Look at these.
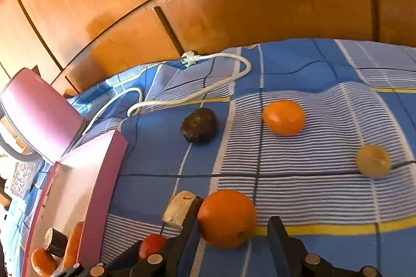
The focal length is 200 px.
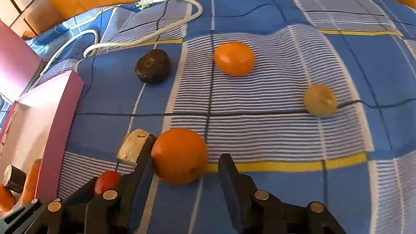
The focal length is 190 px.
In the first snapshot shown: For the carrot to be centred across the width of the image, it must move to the right.
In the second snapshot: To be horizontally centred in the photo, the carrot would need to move right.
